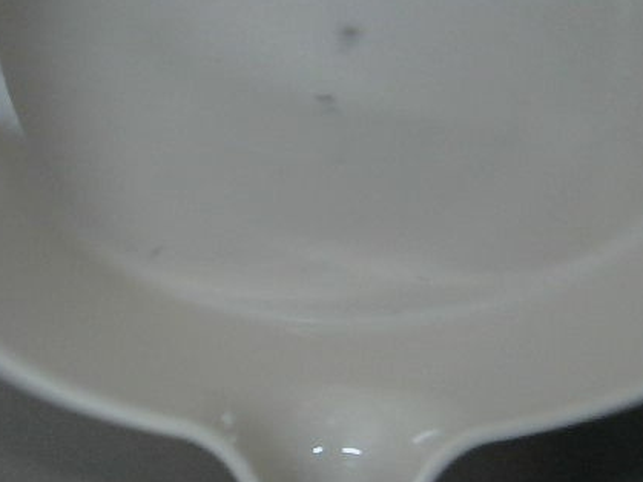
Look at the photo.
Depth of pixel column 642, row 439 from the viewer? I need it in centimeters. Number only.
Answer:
19.0
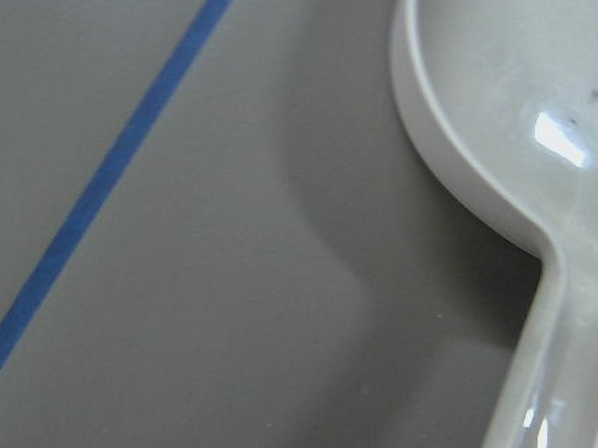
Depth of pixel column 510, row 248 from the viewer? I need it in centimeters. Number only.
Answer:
27.9
